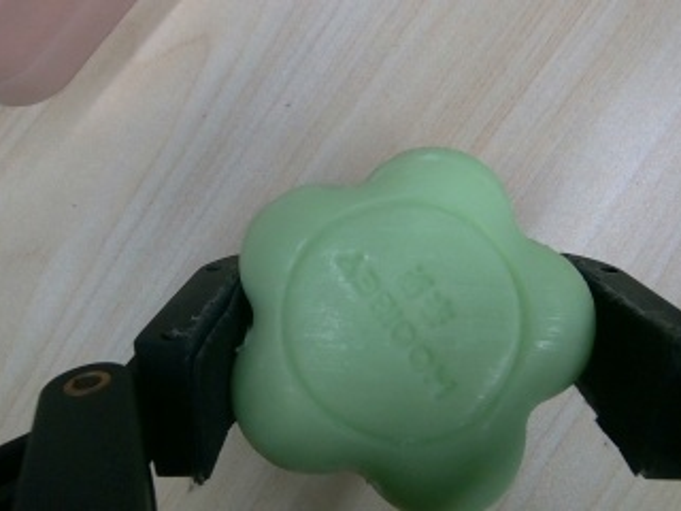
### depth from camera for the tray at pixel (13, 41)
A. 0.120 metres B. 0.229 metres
A

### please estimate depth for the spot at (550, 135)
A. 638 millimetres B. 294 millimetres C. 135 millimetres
C

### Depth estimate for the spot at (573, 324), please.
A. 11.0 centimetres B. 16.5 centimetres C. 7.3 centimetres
C

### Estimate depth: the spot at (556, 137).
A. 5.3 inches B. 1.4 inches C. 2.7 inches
A

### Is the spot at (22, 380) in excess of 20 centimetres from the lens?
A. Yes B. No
B

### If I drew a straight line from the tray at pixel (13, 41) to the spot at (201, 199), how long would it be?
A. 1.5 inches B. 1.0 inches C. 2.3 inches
C

